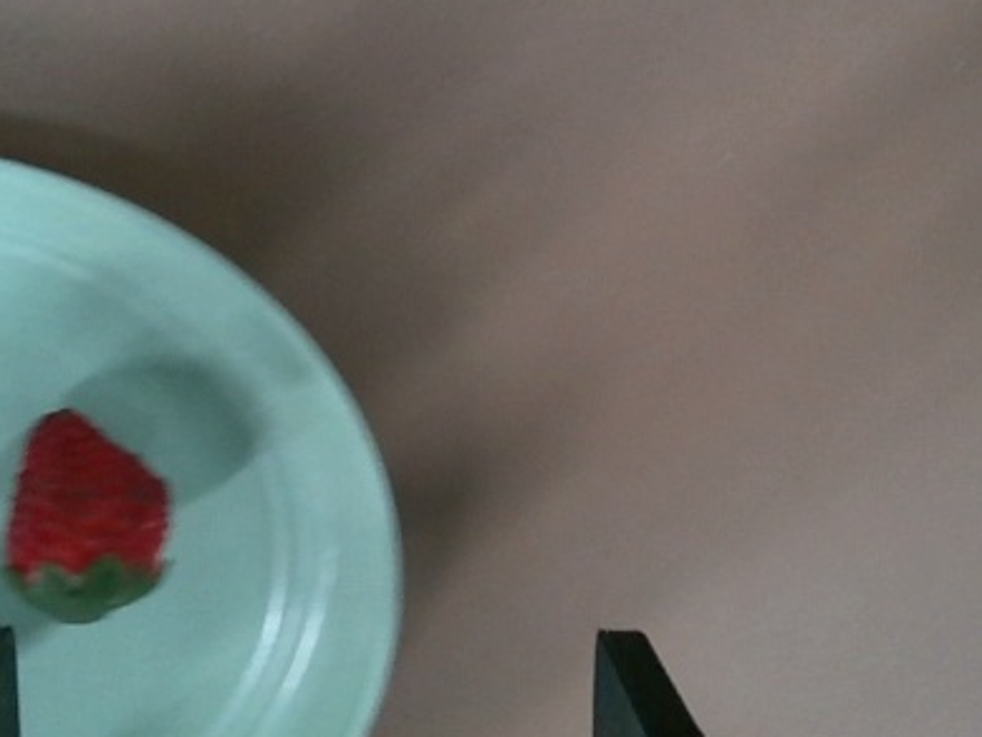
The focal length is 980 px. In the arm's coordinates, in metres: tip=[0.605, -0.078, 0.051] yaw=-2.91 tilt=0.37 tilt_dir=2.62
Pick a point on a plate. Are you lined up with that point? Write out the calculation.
Plate: at (291, 425)
Where the gripper would land: (261, 505)
Gap right in the image ≈ 0.007 m
Gap up in the image ≈ 0.020 m
Image right, in the arm's axes = (cos(yaw), sin(yaw)) = (cos(-2.91), sin(-2.91)) = (-0.973, -0.230)
Image up, in the arm's axes = (-sin(yaw), cos(yaw)) = (0.230, -0.973)
Move = gap right × image right + gap up × image up = 0.007 × (-0.973, -0.230) + 0.020 × (0.230, -0.973) = (-0.002, -0.021) m
Goal = tip + move = (0.605, -0.078) + (-0.002, -0.021) = (0.603, -0.099) m
Distance to move = √((-0.002)² + (-0.021)²) = 0.021 m
Lined up (within 0.02 m)? 0.021 ≥ 0.02, so no
